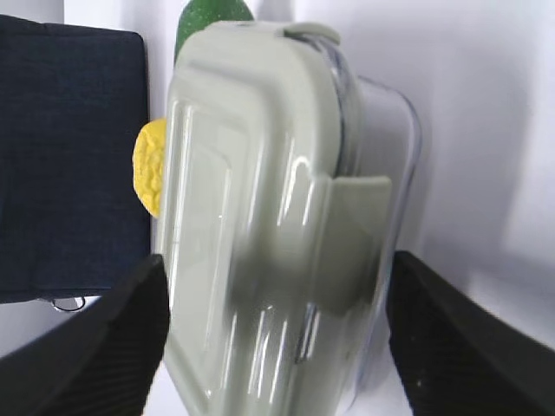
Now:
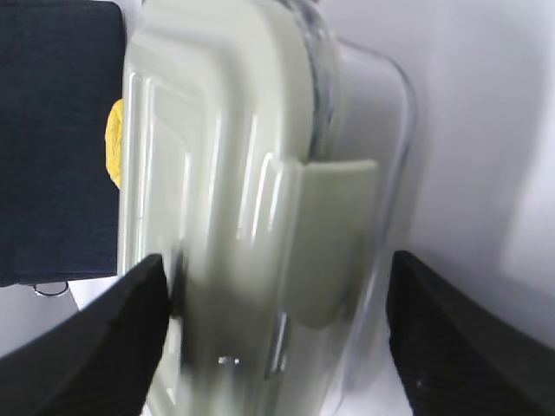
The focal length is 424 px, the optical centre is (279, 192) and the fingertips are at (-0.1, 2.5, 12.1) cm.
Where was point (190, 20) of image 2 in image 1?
[231, 55]
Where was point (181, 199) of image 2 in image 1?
[221, 209]
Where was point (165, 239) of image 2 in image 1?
[203, 245]
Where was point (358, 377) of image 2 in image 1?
[370, 377]
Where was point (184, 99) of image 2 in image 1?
[226, 122]
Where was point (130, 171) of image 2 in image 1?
[169, 188]
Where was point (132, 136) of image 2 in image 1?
[173, 157]
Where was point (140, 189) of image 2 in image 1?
[178, 203]
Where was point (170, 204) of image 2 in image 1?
[209, 214]
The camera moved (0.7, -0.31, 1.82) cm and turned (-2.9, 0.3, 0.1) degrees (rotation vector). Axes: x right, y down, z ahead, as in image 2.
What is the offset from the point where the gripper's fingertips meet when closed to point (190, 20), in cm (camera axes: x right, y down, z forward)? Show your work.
In image 1: (231, 55)
Lens distortion: small
Without the rotation = (231, 55) rotated by (2.9, -0.3, -0.1) degrees = (228, 31)
Disparity in x = 228 − 190 = 38 px
Pixels from centre = 228 − 279 = -51 px
Depth = (focal length × move right − pixels from centre × move ahead) / disparity = (424 × 0.7 − (-51) × 1.82) / 38 = (296.8 − (-92.82)) / 38 = 389.62 / 38 = 10.3 cm
Right of the camera = (x − centre x) × depth / focal length = (190 − 279) × 10.3 / 424 = -2.2 cm
Down from the camera = (y − centre y) × depth / focal length = (20 − 192) × 10.3 / 424 = -4.2 cm
Offset = (right, down, depth) − fingertips = (-2.2, -4.2, 10.3) − (-0.1, 2.5, 12.1) = (-2.1, -6.7, -1.8) cm
Between the fingers? no
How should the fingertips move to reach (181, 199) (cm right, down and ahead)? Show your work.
In image 1: (221, 209)
Lens distortion: small
Without the rotation = (221, 209) rotated by (2.9, -0.3, -0.1) degrees = (219, 188)
Disparity in x = 219 − 181 = 38 px
Pixels from centre = 219 − 279 = -60 px
Depth = (focal length × move right − pixels from centre × move ahead) / disparity = (424 × 0.7 − (-60) × 1.82) / 38 = (296.8 − (-109.2)) / 38 = 406 / 38 = 10.7 cm
Right of the camera = (x − centre x) × depth / focal length = (181 − 279) × 10.7 / 424 = -2.5 cm
Down from the camera = (y − centre y) × depth / focal length = (199 − 192) × 10.7 / 424 = 0.2 cm
Offset = (right, down, depth) − fingertips = (-2.5, 0.2, 10.7) − (-0.1, 2.5, 12.1) = (-2.4, -2.3, -1.4) cm
Between the fingers? no
